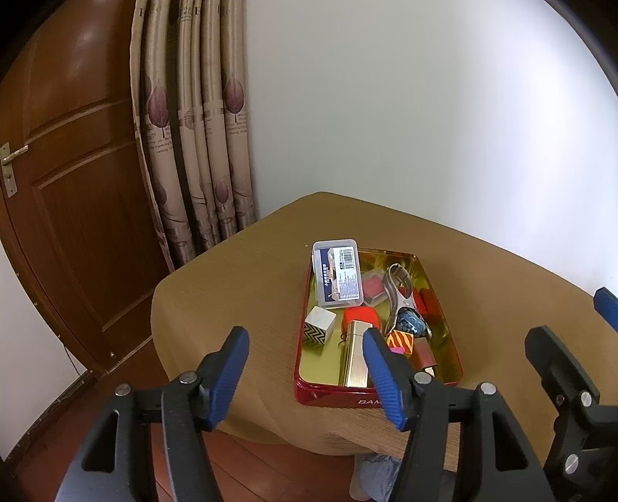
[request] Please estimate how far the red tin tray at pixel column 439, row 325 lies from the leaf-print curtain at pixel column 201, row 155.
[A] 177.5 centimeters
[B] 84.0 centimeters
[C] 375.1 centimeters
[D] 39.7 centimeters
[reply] B
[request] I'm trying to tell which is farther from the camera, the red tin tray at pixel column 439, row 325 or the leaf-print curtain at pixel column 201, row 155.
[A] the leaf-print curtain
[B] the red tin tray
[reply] A
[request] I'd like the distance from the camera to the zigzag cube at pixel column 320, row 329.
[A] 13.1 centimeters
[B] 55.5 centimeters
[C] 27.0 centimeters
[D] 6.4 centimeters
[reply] C
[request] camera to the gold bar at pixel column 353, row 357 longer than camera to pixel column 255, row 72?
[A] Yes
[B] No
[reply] B
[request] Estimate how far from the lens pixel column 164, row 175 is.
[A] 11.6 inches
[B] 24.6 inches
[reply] B
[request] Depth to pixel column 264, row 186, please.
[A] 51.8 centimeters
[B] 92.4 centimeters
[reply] B
